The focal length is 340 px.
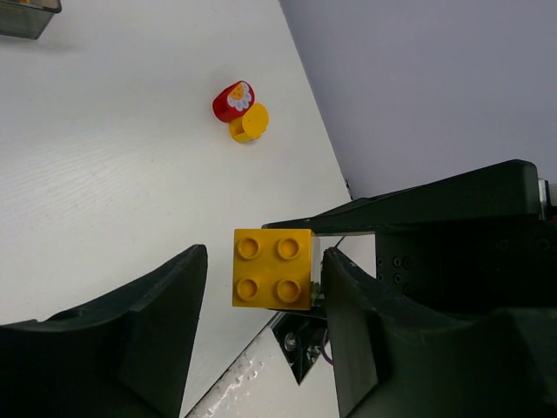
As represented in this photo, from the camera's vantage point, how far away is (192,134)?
0.456 metres

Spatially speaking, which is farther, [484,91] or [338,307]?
[484,91]

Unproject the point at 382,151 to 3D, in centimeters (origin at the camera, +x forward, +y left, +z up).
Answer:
(71.1, -22.5, 13.2)

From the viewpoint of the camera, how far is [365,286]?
3.81 inches

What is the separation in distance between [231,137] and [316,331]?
35.4cm

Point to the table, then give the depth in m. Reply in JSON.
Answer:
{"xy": [104, 158], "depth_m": 0.368}

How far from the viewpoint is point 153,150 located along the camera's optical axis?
1.349ft

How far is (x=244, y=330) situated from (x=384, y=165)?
453 mm

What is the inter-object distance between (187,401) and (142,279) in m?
0.379

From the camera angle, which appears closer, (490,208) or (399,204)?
(490,208)

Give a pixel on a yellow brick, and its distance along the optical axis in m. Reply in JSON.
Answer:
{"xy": [272, 269], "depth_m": 0.133}

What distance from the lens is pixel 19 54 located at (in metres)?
0.320

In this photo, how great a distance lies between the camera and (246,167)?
522mm

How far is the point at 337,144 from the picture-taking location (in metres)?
0.767

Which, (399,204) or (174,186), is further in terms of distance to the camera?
(174,186)

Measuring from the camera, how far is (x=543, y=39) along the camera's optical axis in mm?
488

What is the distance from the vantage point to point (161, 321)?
9.2 cm

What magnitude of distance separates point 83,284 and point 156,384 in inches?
11.77

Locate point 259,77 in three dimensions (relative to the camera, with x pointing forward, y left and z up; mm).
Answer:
(564, 26, 228)
